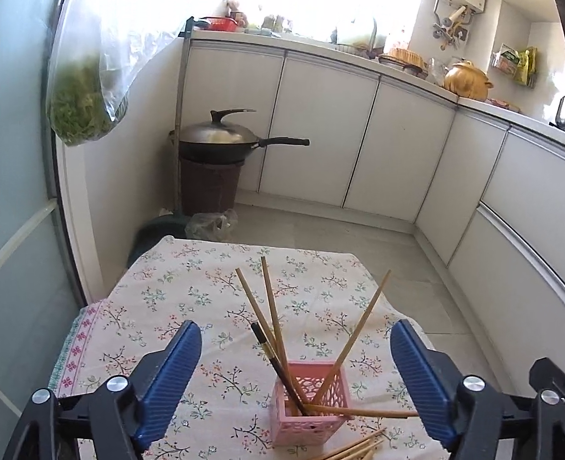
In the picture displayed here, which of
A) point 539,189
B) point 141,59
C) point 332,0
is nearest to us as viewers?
point 141,59

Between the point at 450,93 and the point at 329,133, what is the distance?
1.999ft

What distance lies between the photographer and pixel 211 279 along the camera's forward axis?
1.758 ft

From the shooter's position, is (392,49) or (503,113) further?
(392,49)

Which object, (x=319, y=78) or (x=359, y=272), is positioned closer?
(x=359, y=272)

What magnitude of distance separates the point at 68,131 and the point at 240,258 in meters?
0.427

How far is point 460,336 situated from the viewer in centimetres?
87.4

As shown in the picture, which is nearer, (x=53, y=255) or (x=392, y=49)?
(x=53, y=255)

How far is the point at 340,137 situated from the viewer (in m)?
1.228

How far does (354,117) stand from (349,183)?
12.35 inches

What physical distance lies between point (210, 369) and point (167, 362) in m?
0.337

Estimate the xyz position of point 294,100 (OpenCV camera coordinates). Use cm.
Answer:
(4.6, -54.2, 114.7)

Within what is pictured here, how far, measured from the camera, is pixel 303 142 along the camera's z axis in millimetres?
925

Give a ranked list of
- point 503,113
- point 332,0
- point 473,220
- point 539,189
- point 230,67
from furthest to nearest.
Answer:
point 332,0 → point 230,67 → point 473,220 → point 503,113 → point 539,189

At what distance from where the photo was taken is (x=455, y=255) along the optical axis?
1.058 metres

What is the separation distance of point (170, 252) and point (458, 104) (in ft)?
4.337

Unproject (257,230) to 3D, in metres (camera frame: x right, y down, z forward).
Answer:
(-0.107, 0.000, 1.252)

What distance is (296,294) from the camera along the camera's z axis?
54.5cm

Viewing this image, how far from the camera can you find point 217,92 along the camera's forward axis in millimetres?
1118

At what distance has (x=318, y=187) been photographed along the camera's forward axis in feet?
4.451

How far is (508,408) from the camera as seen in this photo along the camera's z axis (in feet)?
0.183

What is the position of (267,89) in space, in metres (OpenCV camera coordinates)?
(-0.067, -0.584, 1.120)

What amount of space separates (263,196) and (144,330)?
103.1cm
